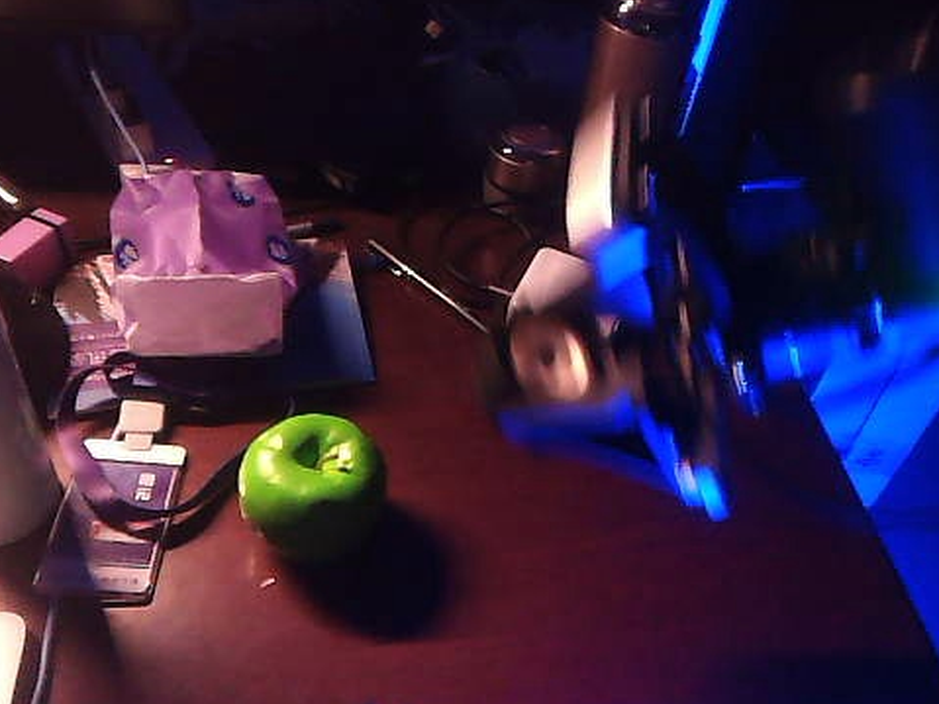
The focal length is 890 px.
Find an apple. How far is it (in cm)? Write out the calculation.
Position in the image: (310, 479)
Opposite edges: (264, 432), (365, 539)
Apparent span = √((365 − 264)² + (539 − 432)²) = 147 px
Real span ≈ 8.1 cm
Depth = focal length × real span / apparent span = 890 × 8.1 / 147 = 49.0 cm
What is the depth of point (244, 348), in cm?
58.7
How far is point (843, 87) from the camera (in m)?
0.322
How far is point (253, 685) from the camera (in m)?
0.462
